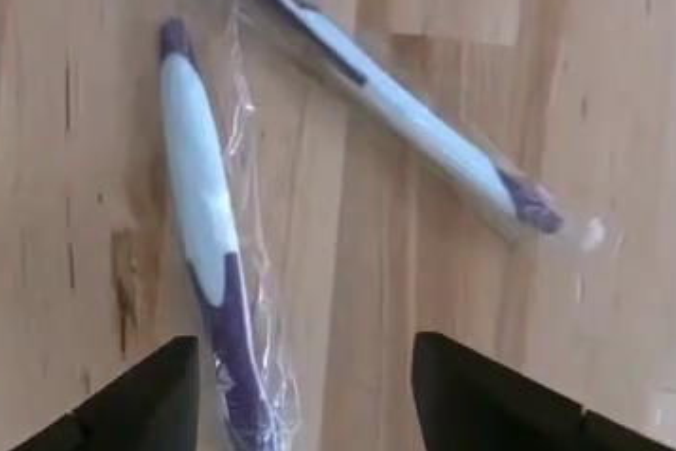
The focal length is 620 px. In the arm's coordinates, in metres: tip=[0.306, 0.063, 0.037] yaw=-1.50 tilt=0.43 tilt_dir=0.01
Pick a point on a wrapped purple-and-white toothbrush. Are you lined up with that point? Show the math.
Wrapped purple-and-white toothbrush: pixel (209, 252)
Spot straight below the gripper: (297, 336)
Gap right in the image ≈ -0.021 m
Gap up in the image ≈ 0.020 m
Image right, in the arm's axes = (cos(yaw), sin(yaw)) = (cos(-1.50), sin(-1.50)) = (0.071, -0.997)
Image up, in the arm's axes = (-sin(yaw), cos(yaw)) = (0.997, 0.071)
Move = gap right × image right + gap up × image up = -0.021 × (0.071, -0.997) + 0.020 × (0.997, 0.071) = (0.018, 0.022) m
Target = tip + move = (0.306, 0.063) + (0.018, 0.022) = (0.324, 0.085) m
Distance to move = √(0.018² + 0.022²) = 0.028 m
Lined up (within 0.02 m)? 0.028 ≥ 0.02, so no
